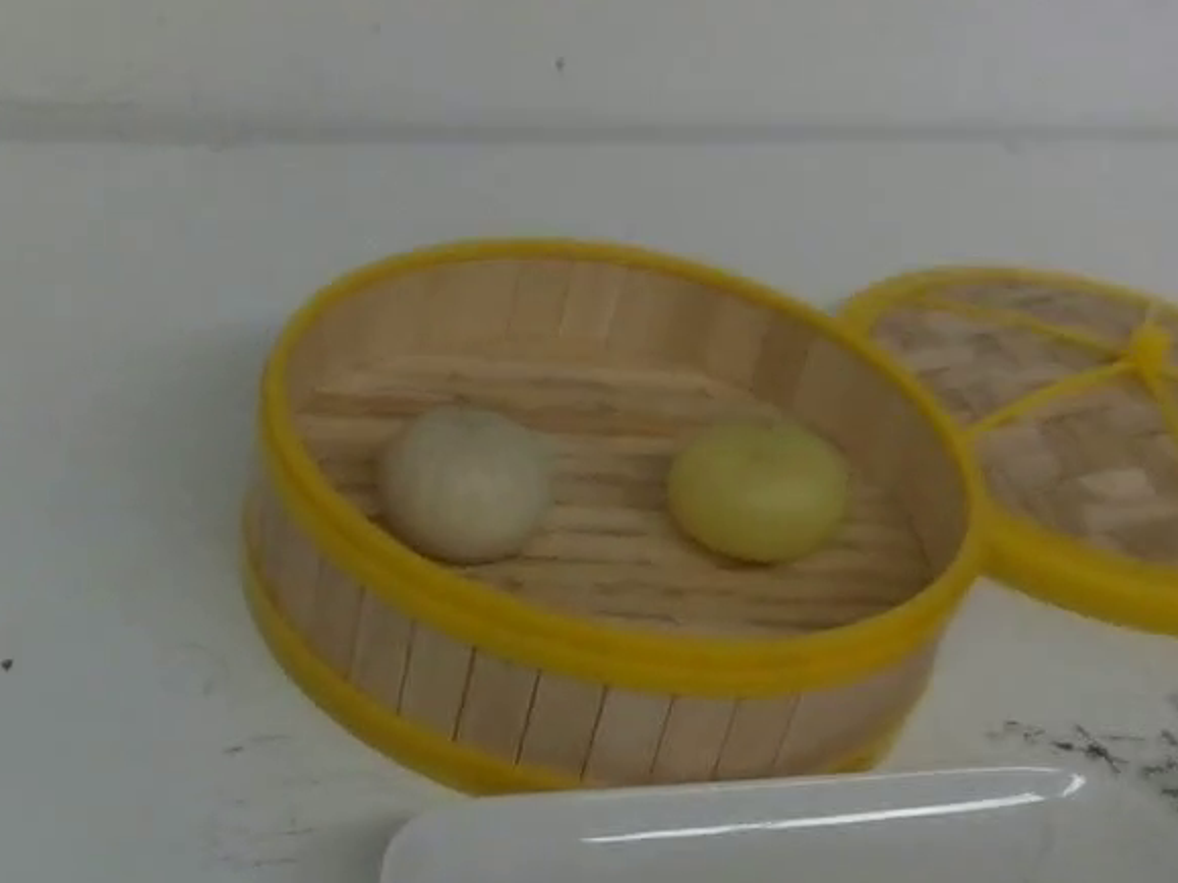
Query: Do you know how wide the basket near (x=611, y=662) is in meters? Round it. Tell me briefly.
Result: 0.22m wide.
Query: What is the depth value of the basket near (x=611, y=662) in meters? Round it. Tell me briefly.
Result: 0.48m from the camera.
